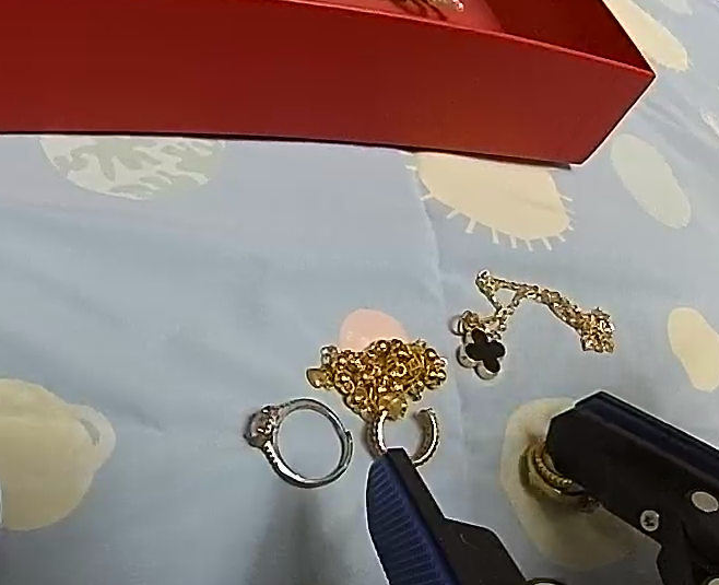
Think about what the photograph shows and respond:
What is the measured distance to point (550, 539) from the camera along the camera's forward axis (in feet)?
0.541

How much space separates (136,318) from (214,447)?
1.37 inches

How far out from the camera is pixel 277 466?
14.4cm

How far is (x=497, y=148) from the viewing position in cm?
22.5

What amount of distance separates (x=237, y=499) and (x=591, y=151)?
179mm

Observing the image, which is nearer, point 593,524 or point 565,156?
point 593,524

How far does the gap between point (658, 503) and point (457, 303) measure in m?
0.079

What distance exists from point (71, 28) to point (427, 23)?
0.293 feet

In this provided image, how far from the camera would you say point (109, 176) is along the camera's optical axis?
0.165 m

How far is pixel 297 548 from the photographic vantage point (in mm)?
138

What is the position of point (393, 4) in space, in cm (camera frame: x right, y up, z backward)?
(1.9, 11.5, -25.9)

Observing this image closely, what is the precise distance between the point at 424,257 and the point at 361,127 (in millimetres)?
43

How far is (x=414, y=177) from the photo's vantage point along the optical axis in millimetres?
210

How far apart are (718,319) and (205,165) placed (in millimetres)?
206

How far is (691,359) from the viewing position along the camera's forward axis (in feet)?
0.747

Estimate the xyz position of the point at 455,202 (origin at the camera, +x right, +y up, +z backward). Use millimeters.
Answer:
(31, 28, -211)

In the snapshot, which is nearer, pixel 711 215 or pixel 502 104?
pixel 502 104

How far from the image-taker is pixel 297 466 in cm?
14.7

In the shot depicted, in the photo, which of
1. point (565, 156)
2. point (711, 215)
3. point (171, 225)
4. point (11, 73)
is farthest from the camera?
point (711, 215)

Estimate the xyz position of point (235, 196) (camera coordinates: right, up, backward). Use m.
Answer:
(-0.033, 0.026, -0.178)

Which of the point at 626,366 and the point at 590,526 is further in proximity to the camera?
the point at 626,366

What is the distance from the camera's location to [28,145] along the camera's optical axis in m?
0.159

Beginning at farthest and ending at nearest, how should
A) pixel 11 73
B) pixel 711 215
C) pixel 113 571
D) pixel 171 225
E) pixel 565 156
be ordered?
pixel 711 215
pixel 565 156
pixel 171 225
pixel 11 73
pixel 113 571
